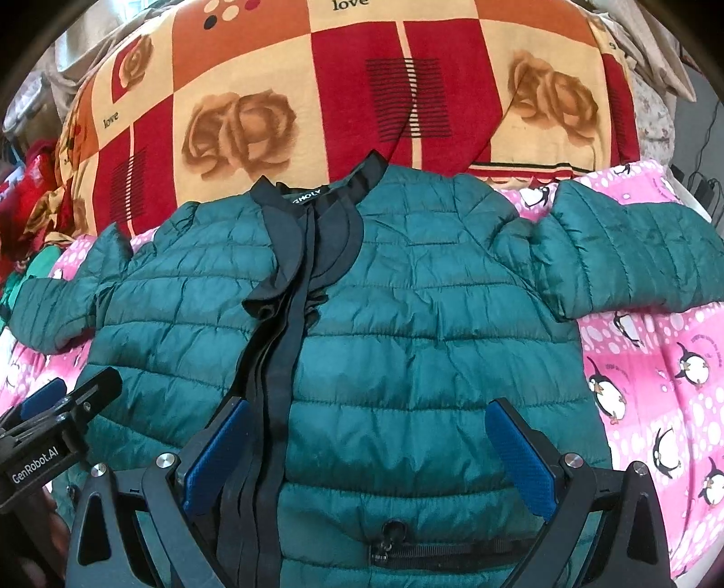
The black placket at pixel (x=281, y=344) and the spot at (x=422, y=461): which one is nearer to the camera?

the spot at (x=422, y=461)

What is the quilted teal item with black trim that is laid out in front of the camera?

It is a padded jacket.

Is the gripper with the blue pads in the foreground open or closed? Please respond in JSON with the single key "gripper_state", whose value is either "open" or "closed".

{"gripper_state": "open"}

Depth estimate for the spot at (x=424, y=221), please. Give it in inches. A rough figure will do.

10 inches

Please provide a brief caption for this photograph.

Green quilted jacket spread out on a bed

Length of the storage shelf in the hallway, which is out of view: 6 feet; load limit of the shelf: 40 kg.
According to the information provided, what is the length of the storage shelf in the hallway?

The storage shelf in the hallway is 6 feet long.

